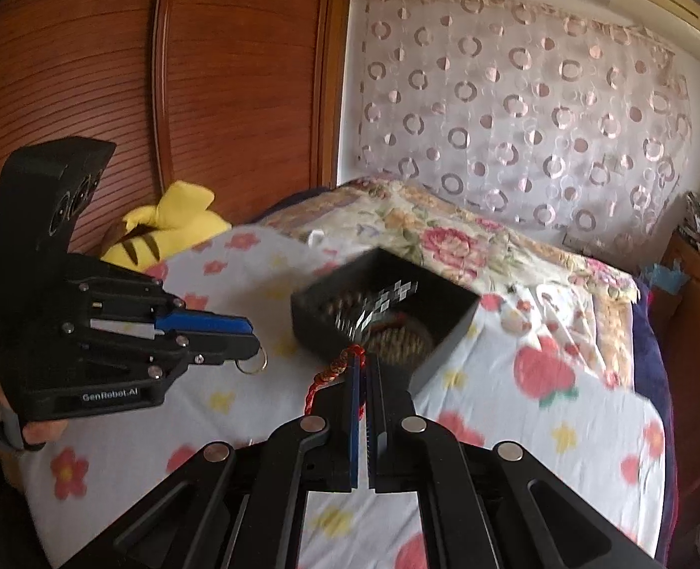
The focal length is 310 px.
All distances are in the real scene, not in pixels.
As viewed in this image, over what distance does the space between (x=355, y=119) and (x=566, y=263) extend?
1743 mm

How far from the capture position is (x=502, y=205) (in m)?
1.77

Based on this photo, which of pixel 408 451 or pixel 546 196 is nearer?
pixel 408 451

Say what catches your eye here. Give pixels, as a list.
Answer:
- silver ring [252, 361]

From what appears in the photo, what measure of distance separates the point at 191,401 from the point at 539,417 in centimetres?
30.7

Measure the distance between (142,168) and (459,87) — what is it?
1765mm

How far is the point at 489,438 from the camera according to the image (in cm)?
20.9

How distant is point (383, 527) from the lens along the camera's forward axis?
0.510 feet

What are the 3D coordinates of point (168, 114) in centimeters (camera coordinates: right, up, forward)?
(-51.0, 47.0, 64.9)

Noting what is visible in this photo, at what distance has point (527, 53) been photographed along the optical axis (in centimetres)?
118.2

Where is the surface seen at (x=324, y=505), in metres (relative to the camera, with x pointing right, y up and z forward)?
(-0.019, -0.149, 0.168)

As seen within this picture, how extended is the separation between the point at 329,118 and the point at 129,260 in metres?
1.87

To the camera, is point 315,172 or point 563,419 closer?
point 563,419

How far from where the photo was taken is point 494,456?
0.06m

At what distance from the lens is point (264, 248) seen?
0.43m

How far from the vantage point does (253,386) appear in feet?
0.81

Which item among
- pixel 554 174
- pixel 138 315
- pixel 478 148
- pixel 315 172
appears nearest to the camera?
pixel 138 315

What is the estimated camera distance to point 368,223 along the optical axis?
3.552 ft
